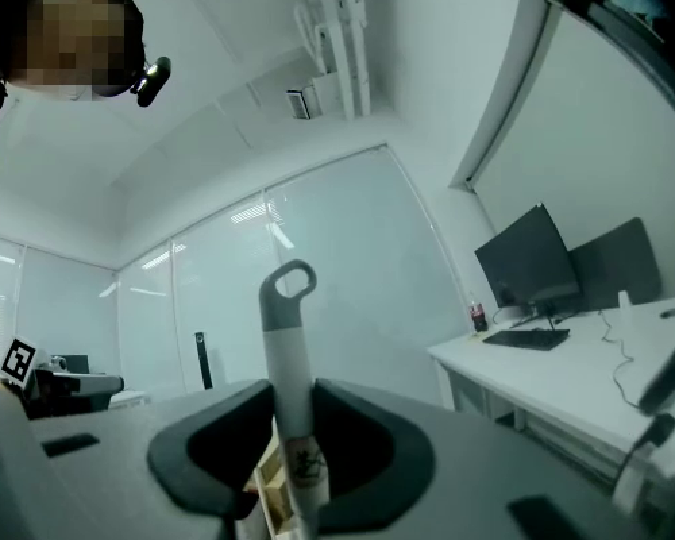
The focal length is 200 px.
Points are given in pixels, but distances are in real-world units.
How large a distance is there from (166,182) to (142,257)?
39.10 inches

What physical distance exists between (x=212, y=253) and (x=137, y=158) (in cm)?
194.2

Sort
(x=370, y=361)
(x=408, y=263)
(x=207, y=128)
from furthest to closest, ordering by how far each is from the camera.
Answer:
(x=207, y=128) → (x=408, y=263) → (x=370, y=361)

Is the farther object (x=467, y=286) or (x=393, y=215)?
(x=393, y=215)

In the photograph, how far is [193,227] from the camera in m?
1.71

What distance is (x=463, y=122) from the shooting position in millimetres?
1016

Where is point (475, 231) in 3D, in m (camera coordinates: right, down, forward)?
(0.997, -0.280, 1.365)

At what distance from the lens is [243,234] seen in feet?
5.28

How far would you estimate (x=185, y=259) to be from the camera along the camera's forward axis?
5.348ft

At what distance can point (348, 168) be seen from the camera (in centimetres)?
163.6

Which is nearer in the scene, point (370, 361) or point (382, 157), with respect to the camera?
point (370, 361)

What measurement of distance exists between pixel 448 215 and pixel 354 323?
1028 millimetres

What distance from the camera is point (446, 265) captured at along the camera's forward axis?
136.0 centimetres

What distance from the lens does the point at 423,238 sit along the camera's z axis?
1.43 m

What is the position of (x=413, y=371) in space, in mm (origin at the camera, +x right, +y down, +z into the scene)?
(510, 646, 1220)

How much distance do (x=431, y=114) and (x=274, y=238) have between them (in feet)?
4.97

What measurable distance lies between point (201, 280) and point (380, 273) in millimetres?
1495

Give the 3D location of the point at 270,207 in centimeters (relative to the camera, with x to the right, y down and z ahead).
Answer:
(-55.5, -54.2, 163.7)

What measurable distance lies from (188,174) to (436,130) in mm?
2512

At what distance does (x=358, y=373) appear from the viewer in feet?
4.14

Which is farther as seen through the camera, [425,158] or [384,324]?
[425,158]

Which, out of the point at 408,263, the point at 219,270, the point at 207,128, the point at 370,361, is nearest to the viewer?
the point at 370,361

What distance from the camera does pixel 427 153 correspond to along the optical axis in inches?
61.53
